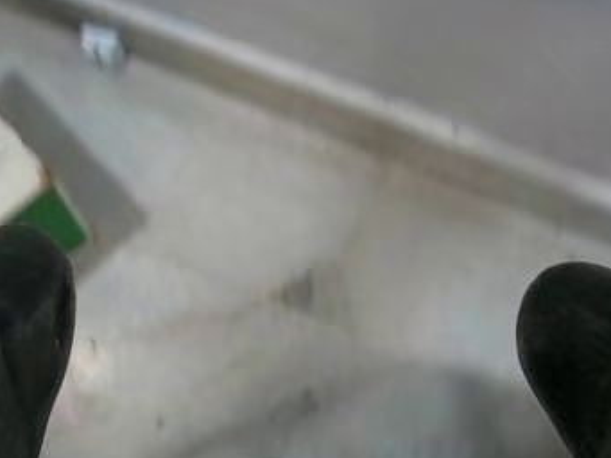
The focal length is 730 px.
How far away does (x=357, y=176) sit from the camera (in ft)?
2.335

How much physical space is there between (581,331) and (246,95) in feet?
2.070

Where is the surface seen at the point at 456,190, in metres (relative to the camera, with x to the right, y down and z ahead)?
(0.145, -0.037, 0.716)

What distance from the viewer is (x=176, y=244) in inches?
27.10

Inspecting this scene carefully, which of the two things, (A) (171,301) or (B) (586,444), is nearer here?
(B) (586,444)

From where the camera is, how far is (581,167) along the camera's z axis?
0.617 meters

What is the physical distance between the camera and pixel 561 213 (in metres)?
0.690

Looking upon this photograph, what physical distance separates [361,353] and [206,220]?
19.2 centimetres

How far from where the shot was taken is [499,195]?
0.703 metres

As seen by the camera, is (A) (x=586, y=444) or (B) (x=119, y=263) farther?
(B) (x=119, y=263)

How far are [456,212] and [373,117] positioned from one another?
13.5 cm

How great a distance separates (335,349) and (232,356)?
9.8 cm

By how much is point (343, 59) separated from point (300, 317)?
9.54 inches

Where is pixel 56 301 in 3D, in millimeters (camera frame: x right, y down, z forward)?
(-32, 9, 91)

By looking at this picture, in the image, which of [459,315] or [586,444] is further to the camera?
[459,315]

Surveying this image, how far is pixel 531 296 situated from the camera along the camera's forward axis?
0.106 m

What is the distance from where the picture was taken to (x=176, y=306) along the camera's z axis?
26.73 inches

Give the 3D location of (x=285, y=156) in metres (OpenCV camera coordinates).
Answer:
(-0.020, -0.070, 0.709)

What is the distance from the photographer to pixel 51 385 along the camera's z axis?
0.302 feet

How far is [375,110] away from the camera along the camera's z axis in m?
0.638

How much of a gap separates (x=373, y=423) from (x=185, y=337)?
0.192 meters
